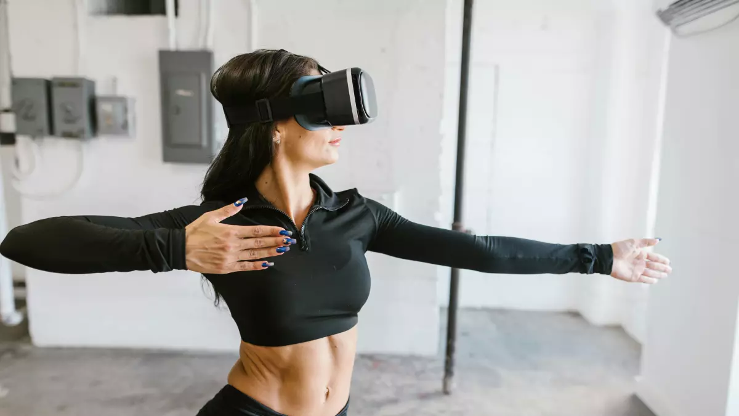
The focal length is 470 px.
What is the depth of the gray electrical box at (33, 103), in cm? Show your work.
Endpoints: (31, 77), (32, 137)
Actual size ≈ 31.0 cm
Size in pixels = √((32 - 31)² + (137 - 77)²) = 60 px
Depth = focal length · actual size / size in pixels = 470 · 31.0 / 60 = 242.8 cm
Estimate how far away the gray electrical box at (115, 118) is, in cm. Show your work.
Endpoints: (115, 95), (115, 136)
Actual size ≈ 21.4 cm
Size in pixels = 136 - 95 = 41 px
Depth = focal length · actual size / size in pixels = 470 · 21.4 / 41 = 245.3 cm
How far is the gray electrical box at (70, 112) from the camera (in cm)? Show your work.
Endpoints: (74, 77), (73, 138)
Actual size ≈ 32.0 cm
Size in pixels = √((74 - 73)² + (138 - 77)²) = 61 px
Depth = focal length · actual size / size in pixels = 470 · 32.0 / 61 = 246.6 cm
